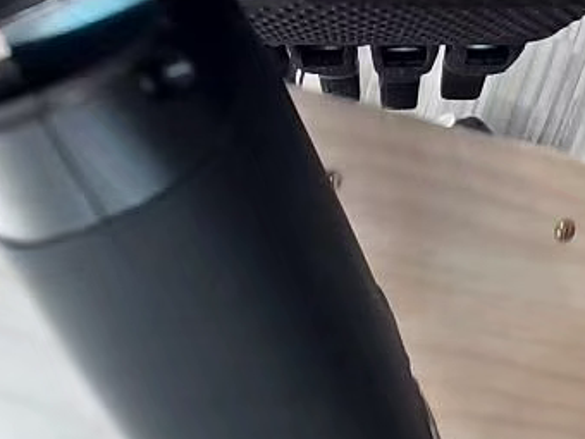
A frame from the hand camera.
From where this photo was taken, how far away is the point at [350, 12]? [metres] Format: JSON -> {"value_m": 0.066}
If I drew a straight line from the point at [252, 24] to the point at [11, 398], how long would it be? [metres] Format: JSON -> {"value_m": 0.114}
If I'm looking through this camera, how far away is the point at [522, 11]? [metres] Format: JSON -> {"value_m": 0.064}
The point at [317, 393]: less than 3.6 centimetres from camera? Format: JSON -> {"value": false}
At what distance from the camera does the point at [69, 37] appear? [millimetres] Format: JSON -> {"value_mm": 54}
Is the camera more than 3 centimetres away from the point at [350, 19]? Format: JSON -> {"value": true}
